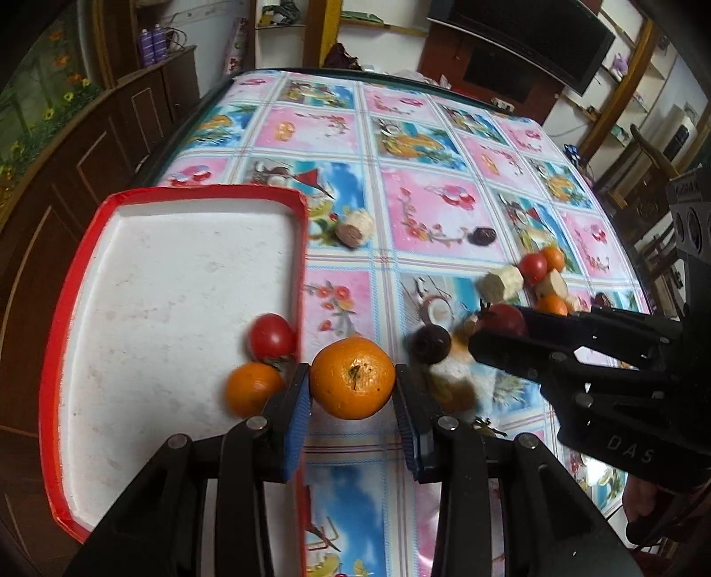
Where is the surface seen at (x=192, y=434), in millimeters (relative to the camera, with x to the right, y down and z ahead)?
(-100, 83, 134)

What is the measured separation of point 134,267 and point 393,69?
160.7 cm

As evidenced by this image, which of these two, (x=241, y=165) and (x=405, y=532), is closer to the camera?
(x=405, y=532)

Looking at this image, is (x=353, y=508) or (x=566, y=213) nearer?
(x=353, y=508)

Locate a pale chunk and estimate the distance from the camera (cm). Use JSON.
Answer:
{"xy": [354, 227], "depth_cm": 20.6}

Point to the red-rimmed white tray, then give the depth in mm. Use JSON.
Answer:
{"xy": [178, 284], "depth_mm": 176}

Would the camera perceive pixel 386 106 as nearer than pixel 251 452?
No

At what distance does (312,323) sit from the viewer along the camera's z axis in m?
0.189

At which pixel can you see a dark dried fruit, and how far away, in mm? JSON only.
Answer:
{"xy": [482, 236], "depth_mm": 238}

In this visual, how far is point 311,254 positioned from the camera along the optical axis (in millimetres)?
214

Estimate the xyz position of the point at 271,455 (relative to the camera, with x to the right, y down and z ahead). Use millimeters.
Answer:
(-24, 45, 68)

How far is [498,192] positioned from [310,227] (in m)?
0.248

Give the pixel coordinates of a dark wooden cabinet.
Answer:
(89, 147)

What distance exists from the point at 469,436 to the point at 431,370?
0.115 metres

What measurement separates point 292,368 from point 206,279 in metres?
0.097

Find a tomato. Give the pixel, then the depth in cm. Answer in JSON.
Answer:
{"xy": [272, 336], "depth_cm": 15.1}

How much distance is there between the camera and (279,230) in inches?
8.52

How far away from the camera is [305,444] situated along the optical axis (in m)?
0.151

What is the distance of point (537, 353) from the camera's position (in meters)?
0.100

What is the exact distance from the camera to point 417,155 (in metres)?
0.304

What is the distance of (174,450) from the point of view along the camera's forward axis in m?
0.061

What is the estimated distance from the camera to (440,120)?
0.379 metres
